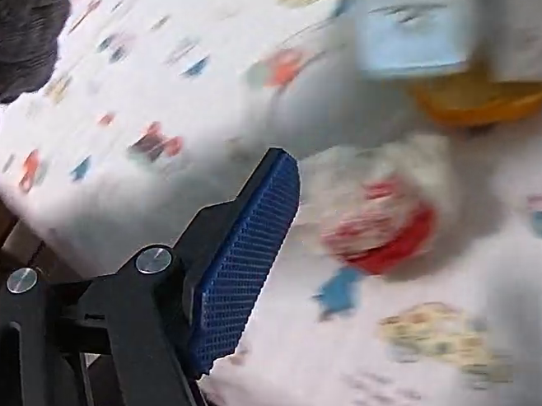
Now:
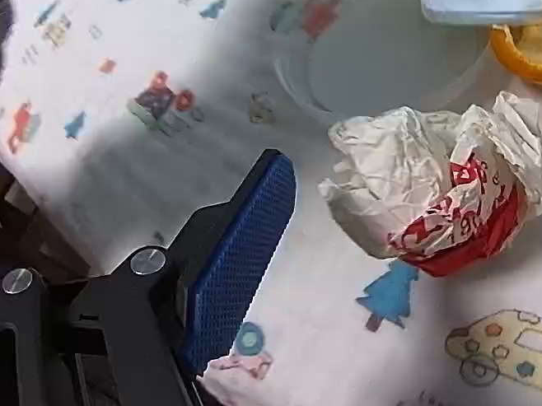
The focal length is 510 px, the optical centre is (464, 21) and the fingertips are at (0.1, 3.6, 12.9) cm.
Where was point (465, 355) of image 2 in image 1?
[396, 338]
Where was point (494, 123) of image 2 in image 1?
[409, 154]
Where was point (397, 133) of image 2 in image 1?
[328, 162]
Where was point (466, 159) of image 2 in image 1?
[381, 180]
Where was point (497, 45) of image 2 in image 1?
[419, 93]
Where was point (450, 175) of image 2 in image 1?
[367, 192]
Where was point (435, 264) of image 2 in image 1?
[367, 262]
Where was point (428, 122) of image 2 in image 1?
[357, 155]
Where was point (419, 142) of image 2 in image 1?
[343, 168]
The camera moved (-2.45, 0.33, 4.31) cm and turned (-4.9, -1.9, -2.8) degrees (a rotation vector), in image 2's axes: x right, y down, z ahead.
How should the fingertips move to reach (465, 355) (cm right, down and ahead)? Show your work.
Same point in image 1: (396, 338)
Lens distortion: large, but it has little effect on this depth
Without the rotation = (396, 338) rotated by (4.9, 1.9, 2.8) degrees = (402, 276)
Shift in y = 276 - 355 = -79 px
Pixels from centre = 276 - 21 = 255 px
Depth = (focal length × move down - pixels from centre × move ahead) / shift = (510 × 0.33 - 255 × 4.31) / (-79) = (168.3 - 1099.05) / (-79) = -930.75 / (-79) = 11.8 cm
Right of the camera ≈ 0.0 cm
Down from the camera ≈ 9.2 cm
From the fingertips = (right, down, depth) - fingertips = (0.0, 9.2, 11.8) - (0.1, 3.6, 12.9) = (-0.1, 5.6, -1.1) cm
Would closing now pinch that exact spot? no
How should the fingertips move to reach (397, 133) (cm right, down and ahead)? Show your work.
Same point in image 1: (328, 162)
Lens distortion: too large to triangulate
Depth ≈ 12.4 cm
Right of the camera = (x - centre x) × depth / focal length = (397 - 464) × 12.4 / 510 = -1.6 cm
Down from the camera = (y - centre y) × depth / focal length = (133 - 21) × 12.4 / 510 = 2.7 cm
From the fingertips = (right, down, depth) - fingertips = (-1.6, 2.7, 12.4) - (0.1, 3.6, 12.9) = (-1.7, -0.9, -0.5) cm
Would closing now pinch that exact spot? yes
